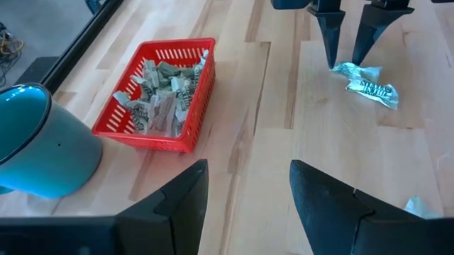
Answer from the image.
Would packing the crinkled green-and-white wrapper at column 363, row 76 away shrink the tally of items right of the gripper in the camera's view?
yes
If the photo were rotated a quarter turn counterclockwise, would the crinkled green-and-white wrapper end up nearer the bottom or top?
top
